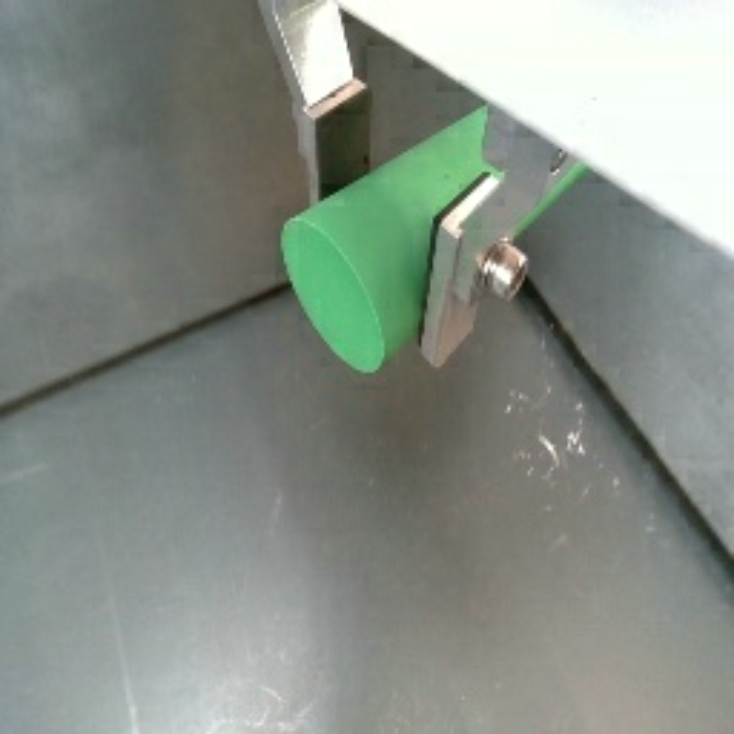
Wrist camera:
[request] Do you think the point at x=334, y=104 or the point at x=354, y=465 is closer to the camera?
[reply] the point at x=334, y=104
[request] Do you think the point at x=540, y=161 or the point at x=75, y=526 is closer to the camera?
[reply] the point at x=540, y=161
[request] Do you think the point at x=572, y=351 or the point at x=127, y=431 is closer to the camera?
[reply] the point at x=127, y=431
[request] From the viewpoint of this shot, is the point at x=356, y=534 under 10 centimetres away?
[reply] no
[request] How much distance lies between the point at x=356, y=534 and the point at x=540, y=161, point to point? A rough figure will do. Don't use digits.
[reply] fifteen centimetres
